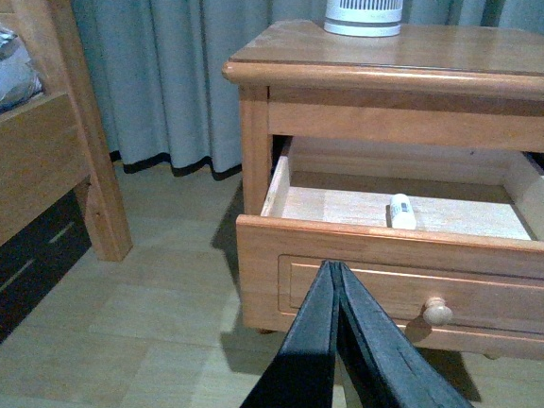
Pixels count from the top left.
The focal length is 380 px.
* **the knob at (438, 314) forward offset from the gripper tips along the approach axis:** 6.1 inches
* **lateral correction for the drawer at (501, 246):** right
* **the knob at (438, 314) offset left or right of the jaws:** right 4.6 inches
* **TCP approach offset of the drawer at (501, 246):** 6.5 inches
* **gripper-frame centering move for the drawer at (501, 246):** right 6.2 inches, then down 4.7 inches
